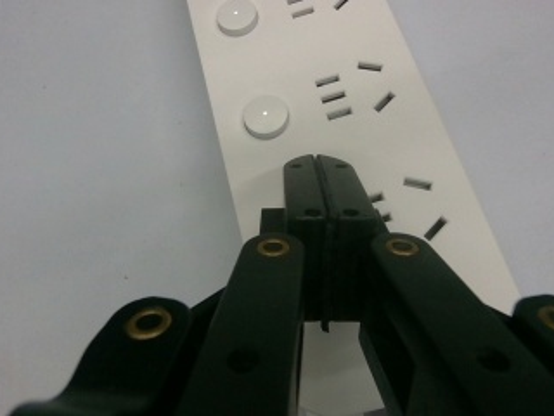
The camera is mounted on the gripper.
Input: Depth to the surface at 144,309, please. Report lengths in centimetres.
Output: 6.4 centimetres
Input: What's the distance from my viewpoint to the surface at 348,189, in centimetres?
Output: 9.2 centimetres
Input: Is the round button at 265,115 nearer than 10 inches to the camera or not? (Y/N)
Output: Y
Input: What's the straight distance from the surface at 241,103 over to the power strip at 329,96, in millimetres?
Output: 31 millimetres
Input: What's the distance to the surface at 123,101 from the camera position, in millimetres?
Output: 176 millimetres
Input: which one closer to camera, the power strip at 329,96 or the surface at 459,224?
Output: The surface at 459,224
